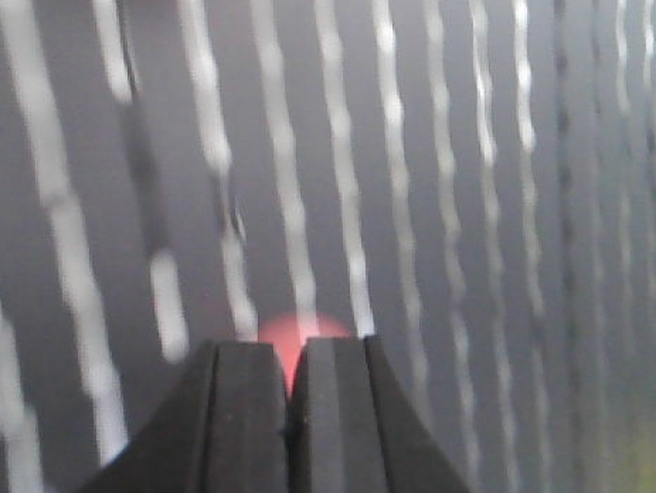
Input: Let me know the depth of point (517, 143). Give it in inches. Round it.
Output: 8 in
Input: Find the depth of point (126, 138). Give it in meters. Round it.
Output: 0.14 m
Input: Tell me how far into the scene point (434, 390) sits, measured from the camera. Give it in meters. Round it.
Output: 0.20 m
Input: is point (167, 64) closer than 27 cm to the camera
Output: yes
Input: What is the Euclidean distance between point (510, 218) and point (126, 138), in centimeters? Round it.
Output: 12 cm
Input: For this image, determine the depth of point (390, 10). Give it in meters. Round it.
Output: 0.17 m
